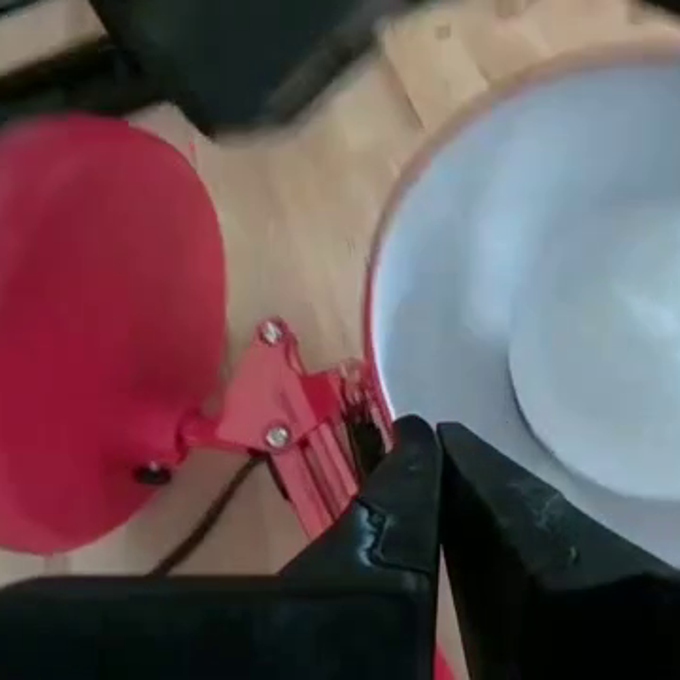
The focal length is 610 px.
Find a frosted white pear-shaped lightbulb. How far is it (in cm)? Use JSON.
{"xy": [675, 342], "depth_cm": 12.4}
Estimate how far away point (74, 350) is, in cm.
18.2
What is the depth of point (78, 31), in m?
0.463
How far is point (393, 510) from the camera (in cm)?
7.0
